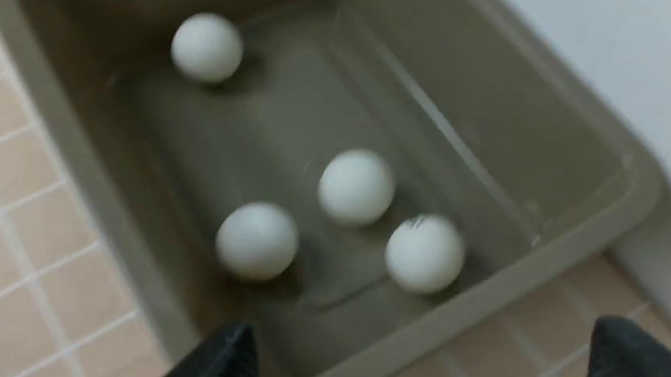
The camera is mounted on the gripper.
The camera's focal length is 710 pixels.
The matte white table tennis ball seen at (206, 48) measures 4.1 centimeters across.
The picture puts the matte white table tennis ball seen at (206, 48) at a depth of 42.5 centimeters.
